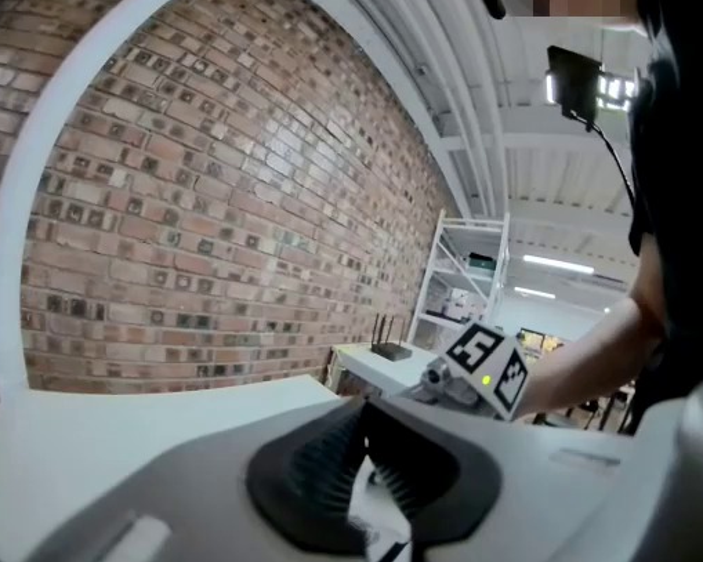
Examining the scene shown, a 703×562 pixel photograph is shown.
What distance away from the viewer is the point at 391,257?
4.470ft

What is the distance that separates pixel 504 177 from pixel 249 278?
2.28 m

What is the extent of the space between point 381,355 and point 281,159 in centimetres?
107.7

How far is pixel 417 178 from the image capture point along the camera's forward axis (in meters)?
1.47

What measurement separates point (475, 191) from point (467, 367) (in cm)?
284.2

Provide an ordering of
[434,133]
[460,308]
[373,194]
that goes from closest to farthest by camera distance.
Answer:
[373,194], [434,133], [460,308]

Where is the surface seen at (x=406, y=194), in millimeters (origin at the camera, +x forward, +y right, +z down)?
(1379, 382, -610)

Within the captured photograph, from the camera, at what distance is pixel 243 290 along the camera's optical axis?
67.8cm

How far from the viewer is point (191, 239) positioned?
1.737 feet

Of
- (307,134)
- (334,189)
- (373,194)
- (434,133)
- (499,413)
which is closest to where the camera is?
(499,413)

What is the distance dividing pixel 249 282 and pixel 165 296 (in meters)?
0.28

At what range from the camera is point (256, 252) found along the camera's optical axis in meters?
0.69

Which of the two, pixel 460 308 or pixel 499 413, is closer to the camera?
pixel 499 413

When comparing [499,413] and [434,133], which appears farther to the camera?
[434,133]

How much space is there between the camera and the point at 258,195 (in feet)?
2.17

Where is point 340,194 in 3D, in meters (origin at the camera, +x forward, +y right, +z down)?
(0.936, -0.051, -0.406)

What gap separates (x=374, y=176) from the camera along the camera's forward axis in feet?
3.59

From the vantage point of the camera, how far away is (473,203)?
8.062 ft

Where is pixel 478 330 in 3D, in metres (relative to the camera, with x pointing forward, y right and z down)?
(0.200, 0.137, 0.052)

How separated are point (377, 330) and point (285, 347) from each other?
722mm

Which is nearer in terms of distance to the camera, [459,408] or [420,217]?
[459,408]

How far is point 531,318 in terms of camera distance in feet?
9.76

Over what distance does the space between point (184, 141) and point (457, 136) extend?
196.2cm
